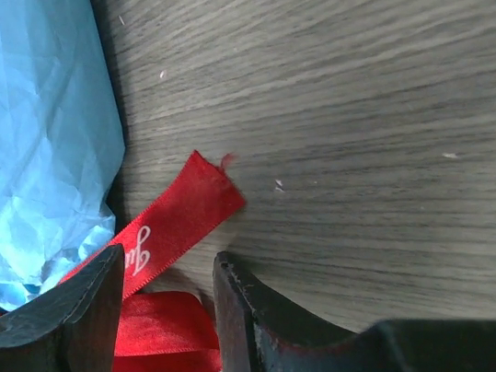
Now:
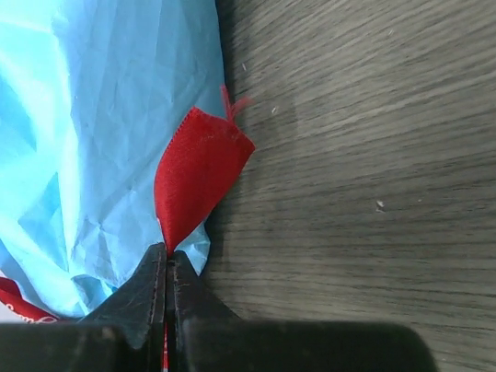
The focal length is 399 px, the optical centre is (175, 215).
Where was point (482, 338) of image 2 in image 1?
[373, 305]
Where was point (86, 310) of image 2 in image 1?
[4, 306]
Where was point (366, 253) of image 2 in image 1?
[270, 229]
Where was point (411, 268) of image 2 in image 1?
[311, 244]
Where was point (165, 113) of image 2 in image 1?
[32, 105]
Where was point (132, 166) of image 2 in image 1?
[9, 171]
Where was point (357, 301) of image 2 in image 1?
[266, 271]
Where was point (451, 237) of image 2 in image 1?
[345, 218]
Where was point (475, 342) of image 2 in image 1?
[367, 308]
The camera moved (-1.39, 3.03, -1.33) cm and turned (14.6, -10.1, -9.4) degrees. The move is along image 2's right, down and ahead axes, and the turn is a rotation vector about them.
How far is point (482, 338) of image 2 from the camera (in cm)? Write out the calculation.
Match in image 1: (373, 305)
Lens distortion: small
With the camera's turn undone = (373, 305) rotated by (-14.6, 10.1, 9.4) degrees = (469, 487)
Shift in y = 487 − 338 = 149 px
Pixels from centre = 487 − 215 = 272 px
Depth = (focal length × move down − pixels from centre × move ahead) ÷ shift = (399 × 3.03 − 272 × (-1.33)) ÷ 149 = (1208.97 − (-361.76)) ÷ 149 = 1570.73 ÷ 149 = 10.5 cm
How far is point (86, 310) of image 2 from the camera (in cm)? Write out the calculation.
Match in image 1: (4, 306)
Lens distortion: small
With the camera's turn undone = (4, 306) rotated by (-14.6, 10.1, 9.4) degrees = (51, 387)
Shift in y = 387 − 310 = 77 px
Pixels from centre = 387 − 215 = 172 px
Depth = (focal length × move down − pixels from centre × move ahead) ÷ shift = (399 × 3.03 − 172 × (-1.33)) ÷ 77 = (1208.97 − (-228.76)) ÷ 77 = 1437.73 ÷ 77 = 18.7 cm
